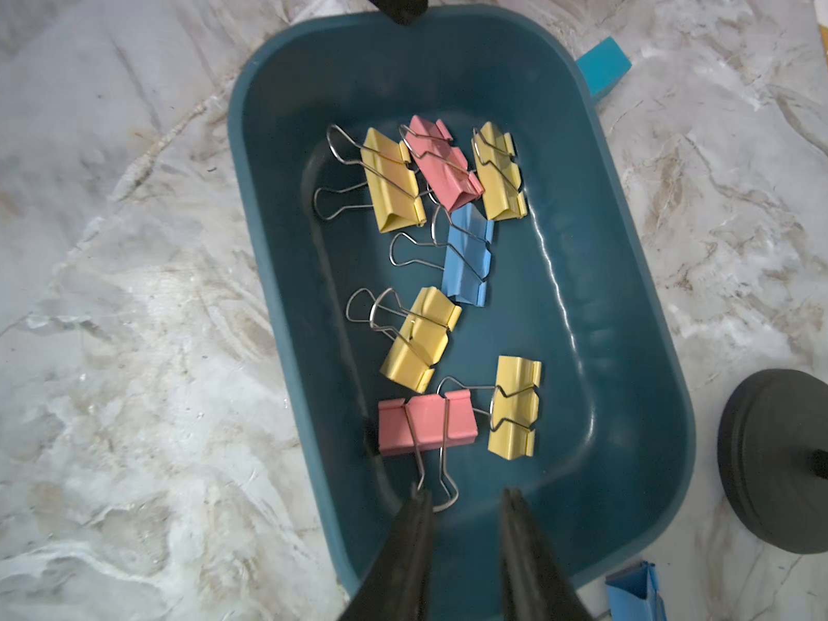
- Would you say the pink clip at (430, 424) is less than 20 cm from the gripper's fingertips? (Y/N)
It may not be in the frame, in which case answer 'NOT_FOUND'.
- Y
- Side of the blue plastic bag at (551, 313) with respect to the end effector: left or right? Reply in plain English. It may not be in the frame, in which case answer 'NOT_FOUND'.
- NOT_FOUND
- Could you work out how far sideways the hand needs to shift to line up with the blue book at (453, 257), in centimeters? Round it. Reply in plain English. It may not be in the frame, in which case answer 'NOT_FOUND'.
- NOT_FOUND
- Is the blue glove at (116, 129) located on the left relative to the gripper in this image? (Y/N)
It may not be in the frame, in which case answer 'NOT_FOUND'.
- NOT_FOUND
